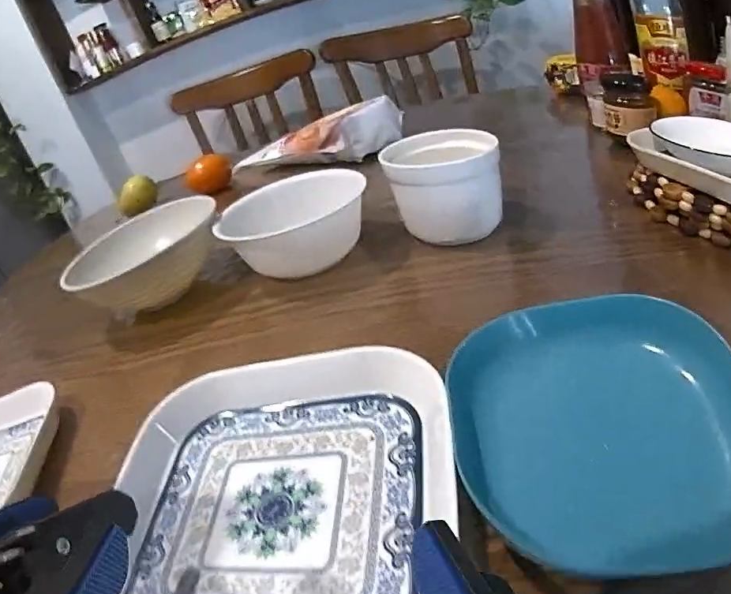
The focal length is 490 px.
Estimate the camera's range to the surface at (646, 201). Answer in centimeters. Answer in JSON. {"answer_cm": 31.6}
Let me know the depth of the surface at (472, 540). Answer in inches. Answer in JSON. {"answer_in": 5.9}
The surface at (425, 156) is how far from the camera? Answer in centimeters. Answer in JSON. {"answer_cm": 35.4}
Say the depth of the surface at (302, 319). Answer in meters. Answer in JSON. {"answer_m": 0.292}
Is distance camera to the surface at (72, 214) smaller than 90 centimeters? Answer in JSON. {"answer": false}
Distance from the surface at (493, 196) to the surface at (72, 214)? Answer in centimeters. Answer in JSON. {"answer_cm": 157.3}
